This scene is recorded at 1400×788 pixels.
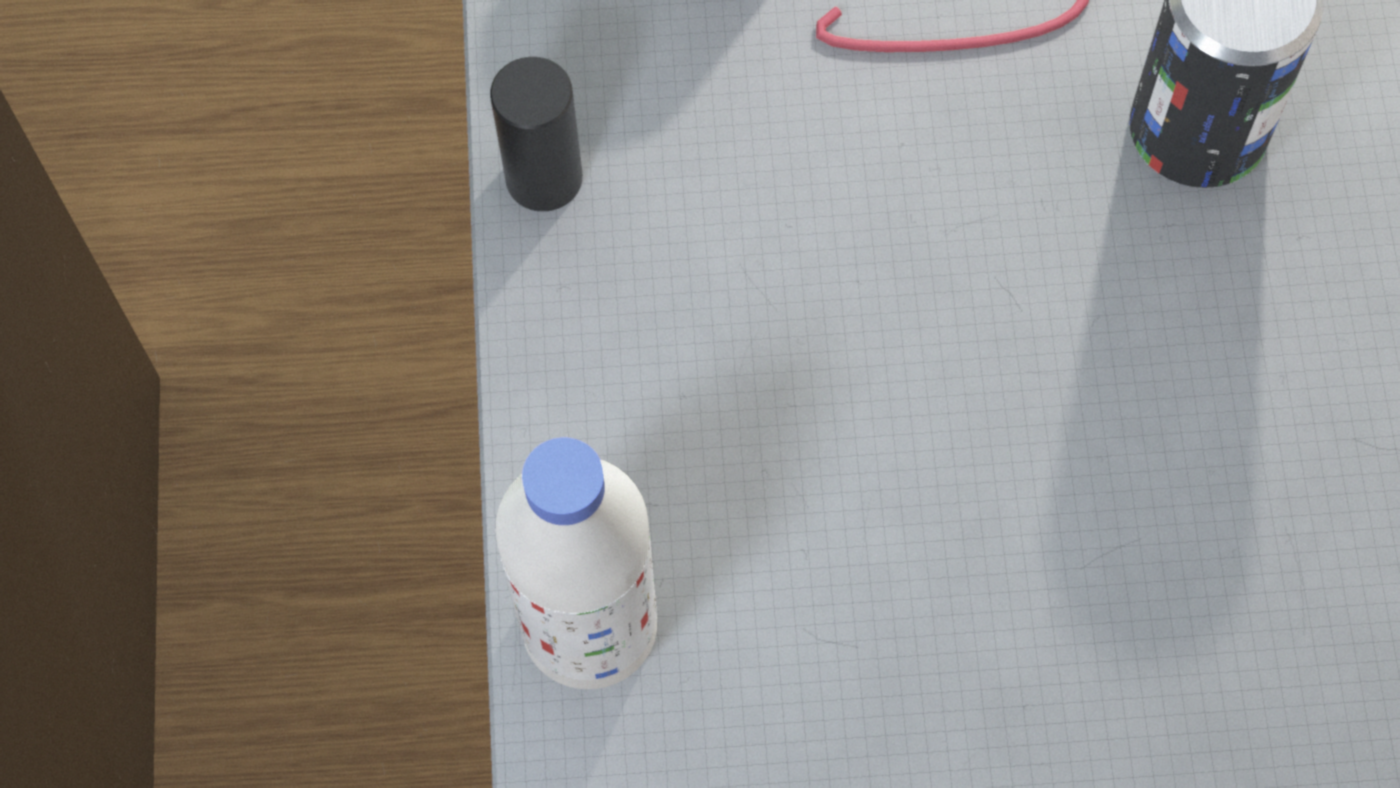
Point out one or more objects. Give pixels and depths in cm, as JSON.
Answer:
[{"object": "bottle", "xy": [578, 565], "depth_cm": 92.7}]

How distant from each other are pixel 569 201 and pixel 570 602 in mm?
265

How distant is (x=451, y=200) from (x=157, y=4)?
0.346 meters

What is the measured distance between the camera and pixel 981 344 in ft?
3.666

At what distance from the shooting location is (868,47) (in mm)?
1173

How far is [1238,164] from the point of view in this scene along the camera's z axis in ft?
3.690

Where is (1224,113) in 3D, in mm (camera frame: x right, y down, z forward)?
(231, -123, 1076)

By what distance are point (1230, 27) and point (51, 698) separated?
991mm

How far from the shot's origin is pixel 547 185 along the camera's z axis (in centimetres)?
112.1

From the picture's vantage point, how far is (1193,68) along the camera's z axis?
41.55 inches

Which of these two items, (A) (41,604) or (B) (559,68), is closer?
(B) (559,68)

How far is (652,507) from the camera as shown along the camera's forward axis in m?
1.089

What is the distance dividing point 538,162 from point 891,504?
0.220 metres

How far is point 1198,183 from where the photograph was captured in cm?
113.8

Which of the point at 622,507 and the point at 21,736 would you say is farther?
the point at 21,736

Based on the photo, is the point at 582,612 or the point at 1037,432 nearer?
the point at 582,612

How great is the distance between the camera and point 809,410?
3.628 ft

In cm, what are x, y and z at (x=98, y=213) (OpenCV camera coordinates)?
(-53.5, -16.0, 217.4)
